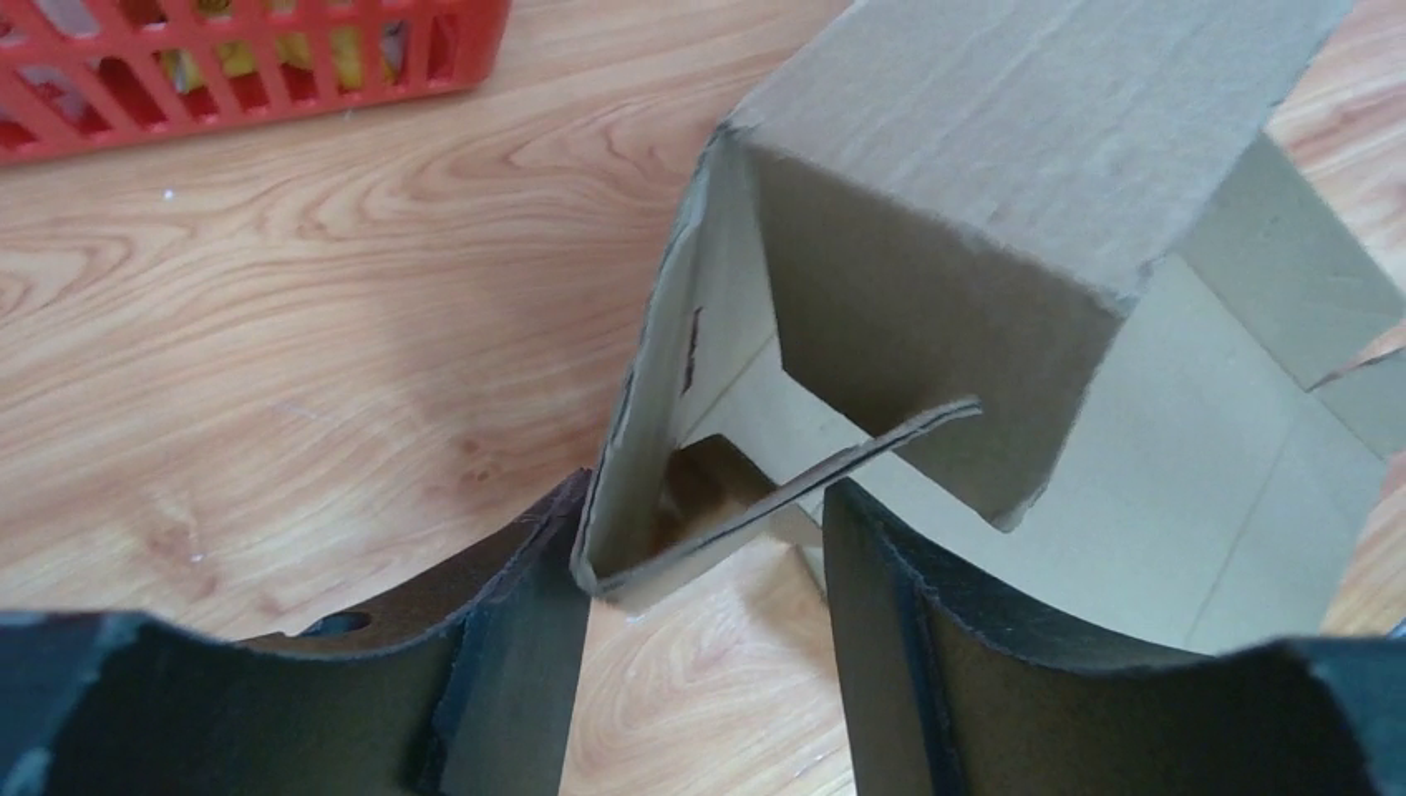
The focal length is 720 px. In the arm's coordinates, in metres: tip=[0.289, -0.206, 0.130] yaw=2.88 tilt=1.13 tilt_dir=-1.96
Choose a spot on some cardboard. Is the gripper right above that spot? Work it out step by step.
Cardboard: pixel (1003, 219)
Spot straight below the gripper: (621, 519)
Offset right in the image ≈ 0.015 m
Offset up in the image ≈ 0.026 m
Image right, in the arm's axes = (cos(yaw), sin(yaw)) = (cos(2.88), sin(2.88)) = (-0.966, 0.259)
Image up, in the arm's axes = (-sin(yaw), cos(yaw)) = (-0.259, -0.966)
Move = offset right × image right + offset up × image up = 0.015 × (-0.966, 0.259) + 0.026 × (-0.259, -0.966) = (-0.021, -0.021) m
Target = tip + move = (0.289, -0.206) + (-0.021, -0.021) = (0.268, -0.227) m
Distance to move = √((-0.021)² + (-0.021)²) = 0.030 m
Lined up (within 0.02 m)? 0.030 ≥ 0.02, so no
